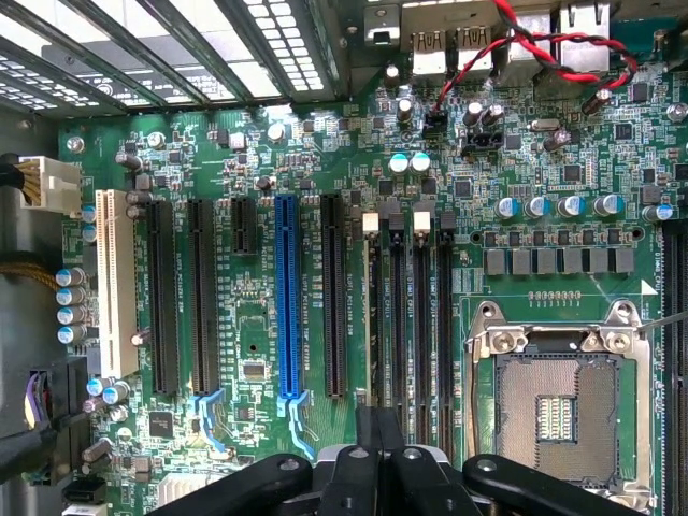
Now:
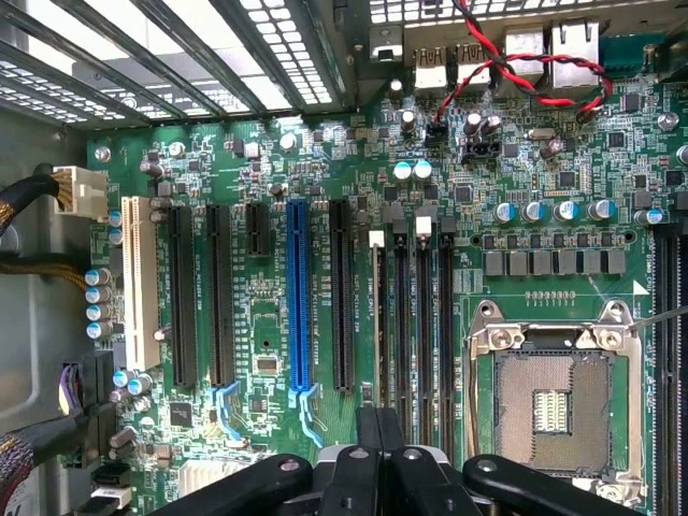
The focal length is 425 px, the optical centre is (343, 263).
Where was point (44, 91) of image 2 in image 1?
[5, 72]
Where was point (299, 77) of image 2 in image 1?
[289, 60]
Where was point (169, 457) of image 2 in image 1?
[148, 470]
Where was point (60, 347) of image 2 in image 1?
[27, 354]
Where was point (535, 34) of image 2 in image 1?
[542, 17]
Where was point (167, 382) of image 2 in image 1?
[146, 389]
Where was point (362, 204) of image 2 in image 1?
[356, 199]
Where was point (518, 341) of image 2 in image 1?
[521, 344]
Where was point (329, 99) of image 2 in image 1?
[321, 85]
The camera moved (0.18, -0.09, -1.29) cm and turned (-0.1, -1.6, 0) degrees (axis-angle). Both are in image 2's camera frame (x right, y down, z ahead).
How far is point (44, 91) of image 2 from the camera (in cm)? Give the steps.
In image 1: (5, 72)
Lens distortion: small
Corrected for the turn = (5, 72) rotated by (0.1, 1.6, 0) degrees = (24, 75)
Parallax in x = 24 - 44 = -20 px
Pixels from centre = 24 - 343 = -319 px
Depth = (focal length * move right - pixels from centre * move ahead) / parallax = (425 * 0.18 - (-319) * (-1.29)) / (-20) = (76.5 - 411.51) / (-20) = -335.01 / (-20) = 16.8 cm
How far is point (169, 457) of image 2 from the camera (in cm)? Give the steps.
In image 1: (148, 470)
Lens distortion: small
Corrected for the turn = (148, 470) rotated by (0.1, 1.6, 0) degrees = (162, 467)
Parallax in y = 467 - 457 = 10 px
Pixels from centre = 467 - 263 = 204 px
Depth = (focal length * move down - pixels from centre * move ahead) / parallax = (425 * (-0.09) - 204 * (-1.29)) / 10 = (-38.25 - (-263.16)) / 10 = 224.91 / 10 = 22.5 cm
